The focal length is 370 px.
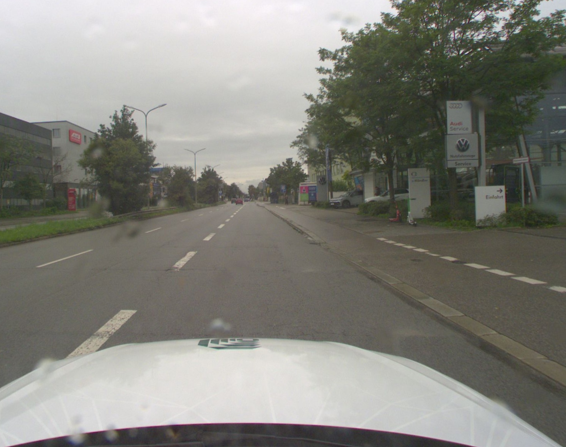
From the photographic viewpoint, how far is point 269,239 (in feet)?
47.0

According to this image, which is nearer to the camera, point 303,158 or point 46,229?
point 46,229

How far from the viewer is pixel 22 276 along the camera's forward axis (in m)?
6.67

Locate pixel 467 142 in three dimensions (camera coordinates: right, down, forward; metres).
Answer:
(6.53, -2.96, 14.66)

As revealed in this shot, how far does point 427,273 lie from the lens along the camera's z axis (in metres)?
7.72

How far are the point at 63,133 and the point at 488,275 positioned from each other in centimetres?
6653

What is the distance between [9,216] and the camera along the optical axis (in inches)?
1405

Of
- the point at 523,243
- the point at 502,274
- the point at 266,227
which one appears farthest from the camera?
the point at 266,227

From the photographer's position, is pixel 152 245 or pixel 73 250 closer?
pixel 73 250

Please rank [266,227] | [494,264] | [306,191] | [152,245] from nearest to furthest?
[494,264] → [152,245] → [266,227] → [306,191]

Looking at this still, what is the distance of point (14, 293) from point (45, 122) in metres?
64.7

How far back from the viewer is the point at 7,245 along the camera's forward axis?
1111 centimetres

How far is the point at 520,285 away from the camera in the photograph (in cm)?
661

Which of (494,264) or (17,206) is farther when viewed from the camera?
(17,206)

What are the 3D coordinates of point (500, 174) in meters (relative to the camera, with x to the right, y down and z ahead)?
(10.22, -2.43, 19.79)

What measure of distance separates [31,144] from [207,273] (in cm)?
4085

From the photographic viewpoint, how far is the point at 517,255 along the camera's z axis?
931cm

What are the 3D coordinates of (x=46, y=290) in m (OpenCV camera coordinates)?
(-3.96, 1.12, 5.73)

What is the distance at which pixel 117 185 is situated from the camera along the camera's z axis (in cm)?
2232

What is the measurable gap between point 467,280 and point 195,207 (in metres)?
48.2

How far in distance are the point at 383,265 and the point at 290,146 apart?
111 feet

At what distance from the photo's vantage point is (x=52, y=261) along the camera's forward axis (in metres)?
8.42

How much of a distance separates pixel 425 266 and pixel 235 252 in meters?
4.77
